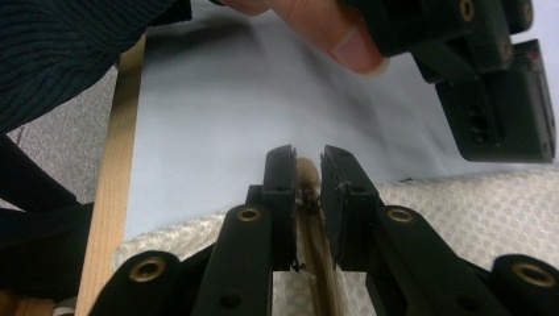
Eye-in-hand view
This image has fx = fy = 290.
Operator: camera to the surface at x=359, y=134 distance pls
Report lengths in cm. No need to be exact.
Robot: 13cm
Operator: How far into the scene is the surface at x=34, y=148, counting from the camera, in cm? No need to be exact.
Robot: 86cm
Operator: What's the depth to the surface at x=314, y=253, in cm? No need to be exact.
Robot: 9cm
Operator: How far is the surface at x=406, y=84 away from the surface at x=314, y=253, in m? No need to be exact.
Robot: 0.10m
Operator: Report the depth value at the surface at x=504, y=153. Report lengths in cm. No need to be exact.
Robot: 9cm
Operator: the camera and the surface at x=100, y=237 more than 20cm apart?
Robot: no
